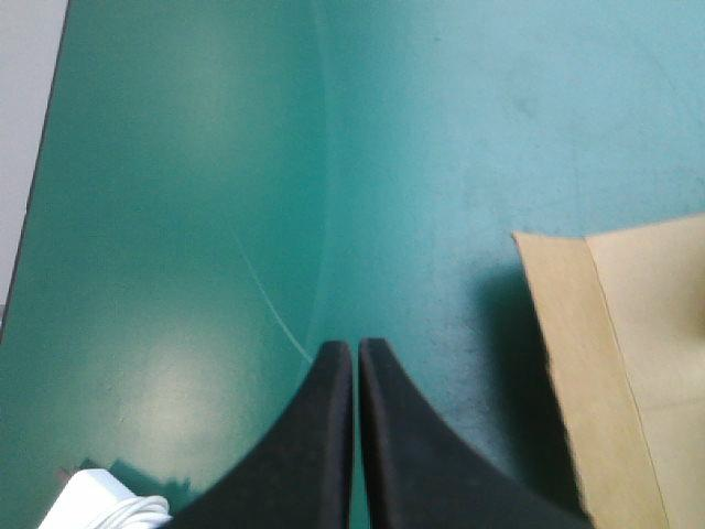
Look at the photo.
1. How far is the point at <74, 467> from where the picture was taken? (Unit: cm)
30.8 cm.
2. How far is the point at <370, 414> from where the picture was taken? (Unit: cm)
9.0 cm.
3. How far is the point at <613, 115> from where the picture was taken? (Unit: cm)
34.0 cm.
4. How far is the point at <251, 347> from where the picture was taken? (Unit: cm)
31.8 cm.
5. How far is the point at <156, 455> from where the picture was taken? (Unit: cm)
30.8 cm.
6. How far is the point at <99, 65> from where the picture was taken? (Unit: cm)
35.8 cm.
